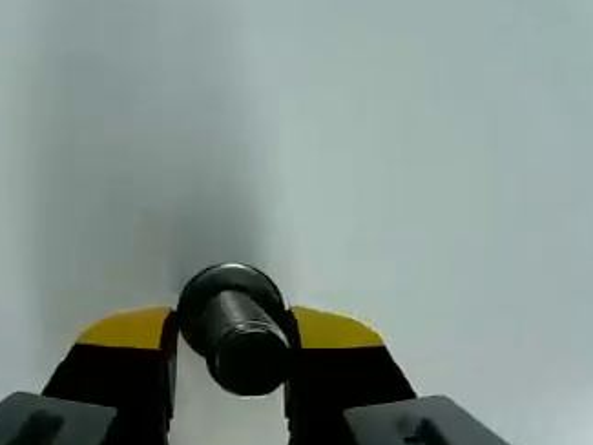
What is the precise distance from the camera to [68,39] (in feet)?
0.426

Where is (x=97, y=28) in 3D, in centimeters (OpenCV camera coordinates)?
(-8.4, -8.2, 13.4)

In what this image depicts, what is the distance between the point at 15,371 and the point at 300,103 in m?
0.166

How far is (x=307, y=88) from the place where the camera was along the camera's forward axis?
0.515ft

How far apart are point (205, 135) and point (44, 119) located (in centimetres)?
6.8

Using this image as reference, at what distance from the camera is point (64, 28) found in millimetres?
129

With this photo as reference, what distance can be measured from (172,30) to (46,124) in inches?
2.67

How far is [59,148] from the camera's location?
0.423ft

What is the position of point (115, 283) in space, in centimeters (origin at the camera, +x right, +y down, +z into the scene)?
(-6.6, 2.6, 13.4)

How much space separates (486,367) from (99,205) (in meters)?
0.202

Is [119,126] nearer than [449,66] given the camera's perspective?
Yes

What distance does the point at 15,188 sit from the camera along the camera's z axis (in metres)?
0.124

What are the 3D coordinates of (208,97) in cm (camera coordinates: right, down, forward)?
(-3.4, -5.0, 14.6)

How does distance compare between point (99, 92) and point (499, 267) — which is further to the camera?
point (499, 267)

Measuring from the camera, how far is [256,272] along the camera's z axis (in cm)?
13.5

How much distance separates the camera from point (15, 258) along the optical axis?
123mm

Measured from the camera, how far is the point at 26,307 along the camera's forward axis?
0.406ft

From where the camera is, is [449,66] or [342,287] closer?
[342,287]

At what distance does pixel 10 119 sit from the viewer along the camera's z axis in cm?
12.3

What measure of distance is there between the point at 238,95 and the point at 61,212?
3.37 inches

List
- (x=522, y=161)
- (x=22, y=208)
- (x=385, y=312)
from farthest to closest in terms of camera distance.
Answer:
(x=522, y=161) > (x=385, y=312) > (x=22, y=208)

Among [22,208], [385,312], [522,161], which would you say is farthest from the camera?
[522,161]
